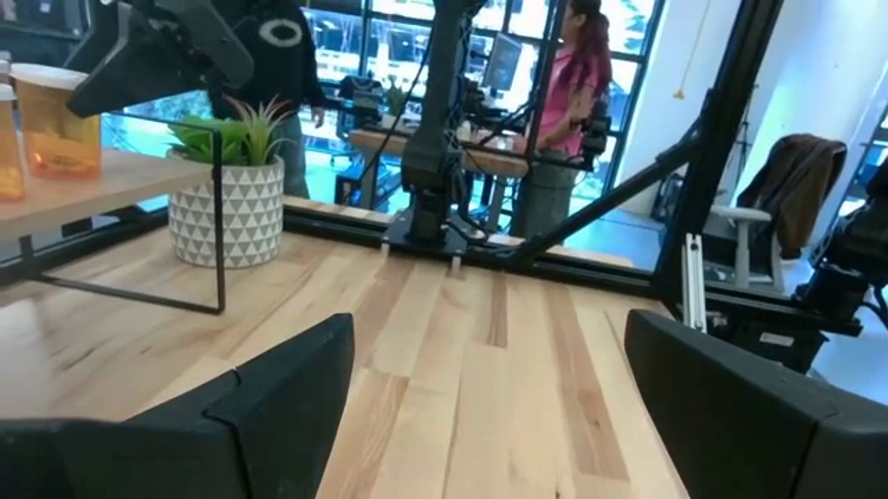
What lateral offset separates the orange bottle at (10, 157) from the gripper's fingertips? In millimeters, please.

251 millimeters left

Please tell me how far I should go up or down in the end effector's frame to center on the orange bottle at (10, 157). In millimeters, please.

22 millimeters up

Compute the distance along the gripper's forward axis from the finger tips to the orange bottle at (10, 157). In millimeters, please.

roughly 151 millimeters

